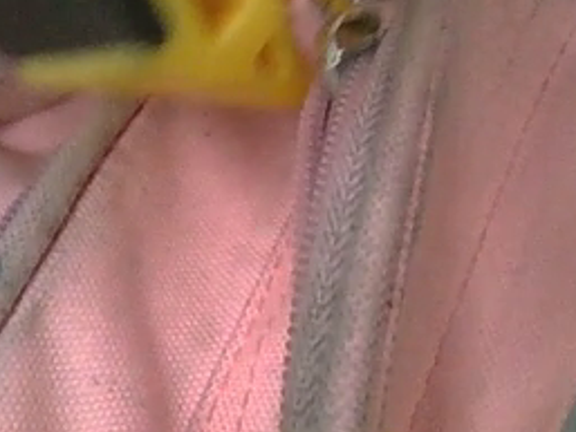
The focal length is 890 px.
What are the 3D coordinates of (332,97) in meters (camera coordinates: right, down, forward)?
(0.005, -0.015, 0.108)

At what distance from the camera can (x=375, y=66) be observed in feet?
0.345

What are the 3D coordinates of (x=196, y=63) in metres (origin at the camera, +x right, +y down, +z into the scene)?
(-0.011, -0.018, 0.106)

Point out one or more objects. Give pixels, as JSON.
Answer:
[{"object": "zipper band", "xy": [337, 267]}]

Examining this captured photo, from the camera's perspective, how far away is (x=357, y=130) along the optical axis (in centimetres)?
9.9

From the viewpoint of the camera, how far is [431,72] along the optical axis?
4.17 inches

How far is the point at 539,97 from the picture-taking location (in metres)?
0.143

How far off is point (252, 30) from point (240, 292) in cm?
4.5

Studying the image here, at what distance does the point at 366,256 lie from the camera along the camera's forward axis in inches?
3.45

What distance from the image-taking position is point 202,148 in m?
0.148

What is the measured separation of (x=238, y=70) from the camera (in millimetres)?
112

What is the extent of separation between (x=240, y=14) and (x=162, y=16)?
0.047ft

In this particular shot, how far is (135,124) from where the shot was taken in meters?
0.147
